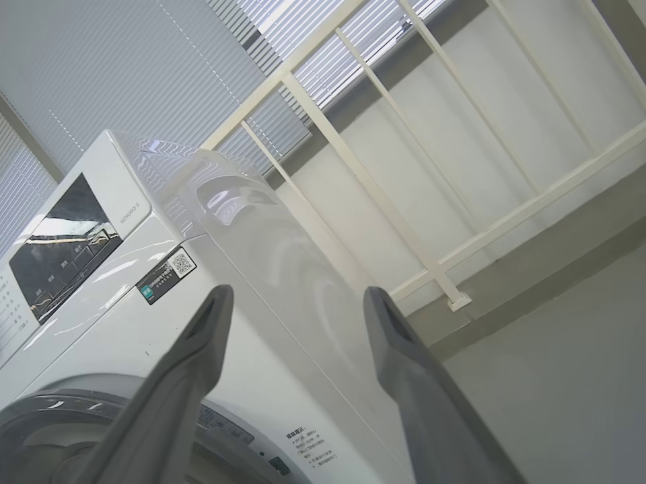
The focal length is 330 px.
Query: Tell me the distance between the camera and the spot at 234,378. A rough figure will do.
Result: roughly 11 inches
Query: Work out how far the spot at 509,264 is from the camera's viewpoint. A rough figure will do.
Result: roughly 46 inches
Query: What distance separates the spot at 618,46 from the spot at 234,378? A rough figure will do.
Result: roughly 51 inches
